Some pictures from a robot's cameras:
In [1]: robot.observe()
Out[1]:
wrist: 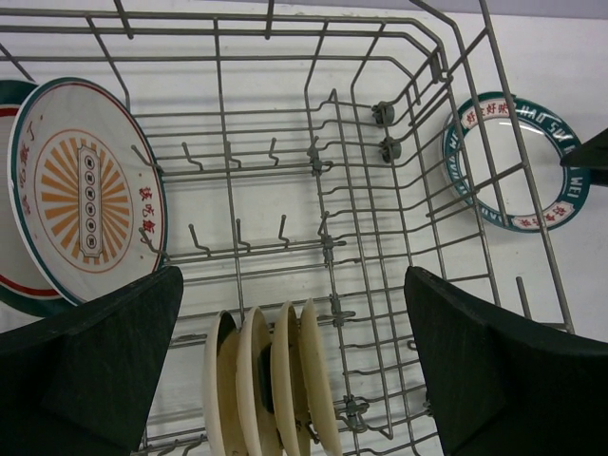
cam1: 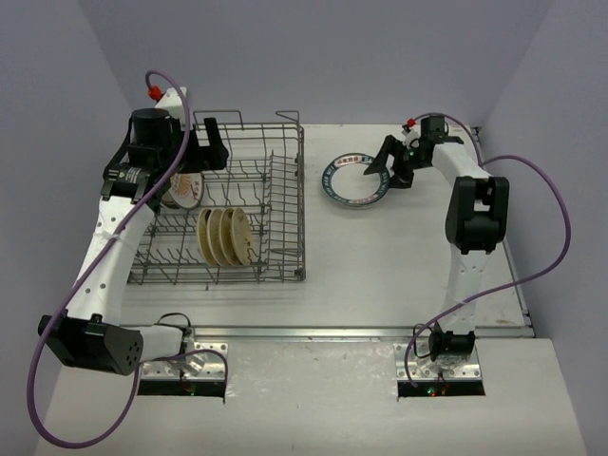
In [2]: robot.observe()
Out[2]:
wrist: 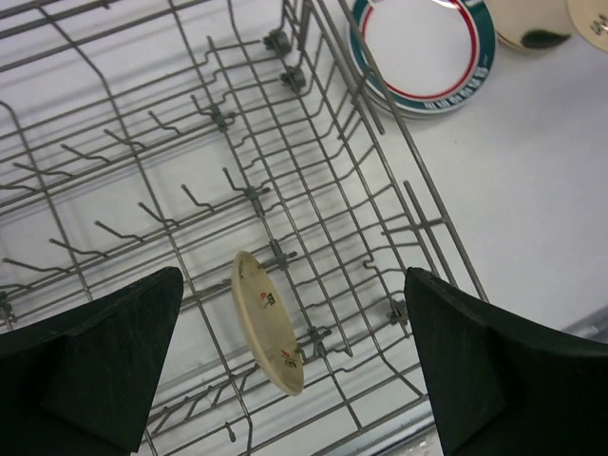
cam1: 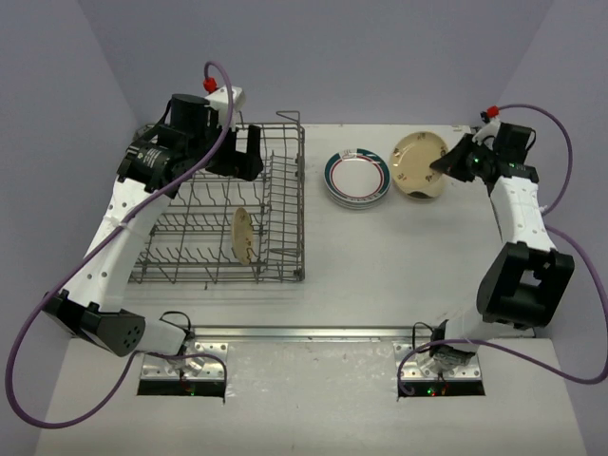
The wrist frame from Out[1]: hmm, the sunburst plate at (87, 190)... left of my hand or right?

Left

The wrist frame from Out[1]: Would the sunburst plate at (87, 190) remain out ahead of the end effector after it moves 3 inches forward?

Yes

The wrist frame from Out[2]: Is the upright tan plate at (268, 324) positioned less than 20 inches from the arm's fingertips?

Yes

